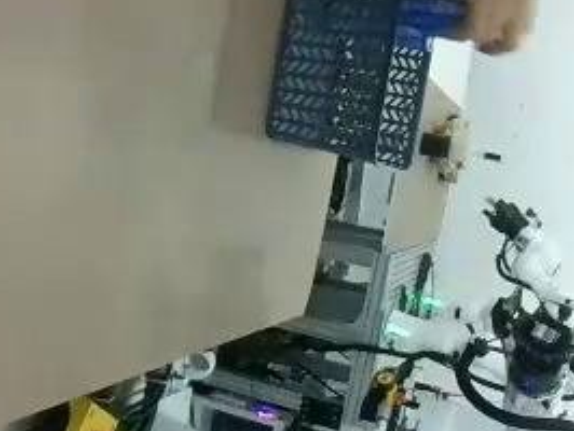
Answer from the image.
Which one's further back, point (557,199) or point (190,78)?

Point (557,199), I'd say.

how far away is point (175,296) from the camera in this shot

About 71.8 centimetres from the camera.

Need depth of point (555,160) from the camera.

Point (555,160) sits about 525.0 centimetres away.

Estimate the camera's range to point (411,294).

About 348.7 centimetres from the camera.

